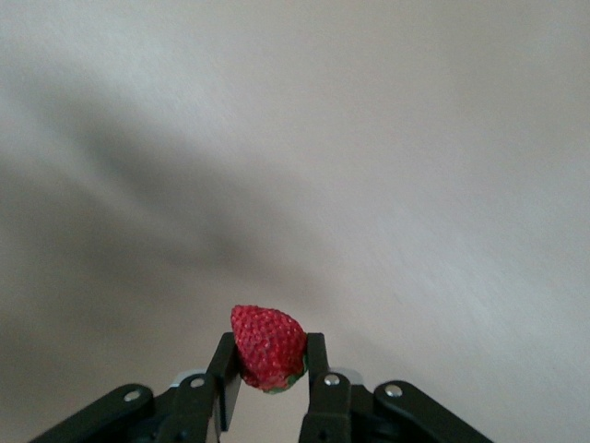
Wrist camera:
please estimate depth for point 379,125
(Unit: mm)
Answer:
249 millimetres
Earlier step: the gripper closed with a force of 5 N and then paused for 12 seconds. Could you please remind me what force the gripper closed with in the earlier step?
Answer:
The gripper closed with a force of 5 N.
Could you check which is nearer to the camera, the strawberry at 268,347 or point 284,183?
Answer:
the strawberry at 268,347
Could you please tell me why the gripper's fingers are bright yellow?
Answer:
They're actually black.
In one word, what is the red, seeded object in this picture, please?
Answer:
Strawberry
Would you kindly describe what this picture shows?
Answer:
A black two-fingered gripper is holding a red strawberry in front of a plain, pale grey surface with a blurry shadow on it.
